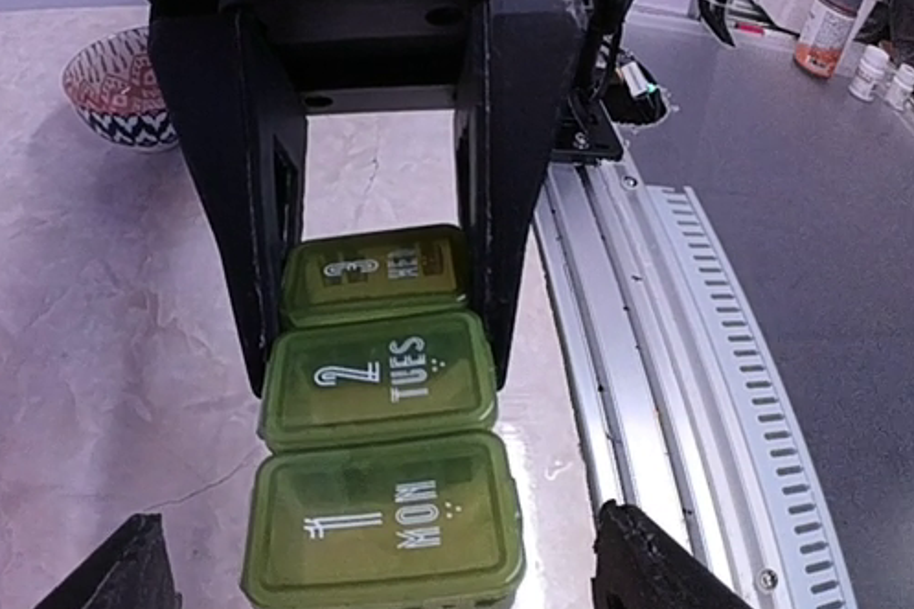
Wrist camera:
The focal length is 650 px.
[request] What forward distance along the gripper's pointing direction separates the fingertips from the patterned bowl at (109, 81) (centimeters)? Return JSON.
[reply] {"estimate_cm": 37.0}
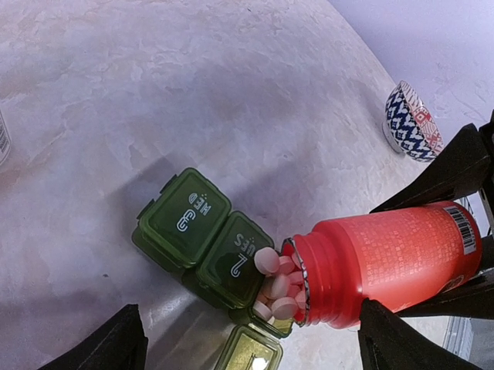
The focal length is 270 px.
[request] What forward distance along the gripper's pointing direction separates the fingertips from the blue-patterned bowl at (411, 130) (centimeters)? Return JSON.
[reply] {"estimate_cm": 20.6}
